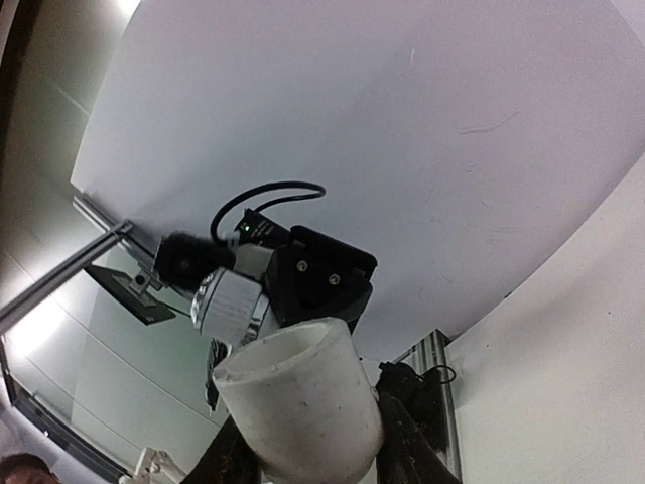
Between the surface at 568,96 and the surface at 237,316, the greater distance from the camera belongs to the surface at 568,96.
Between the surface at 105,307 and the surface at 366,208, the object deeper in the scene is the surface at 105,307.
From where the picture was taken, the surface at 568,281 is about 19.7 inches away.
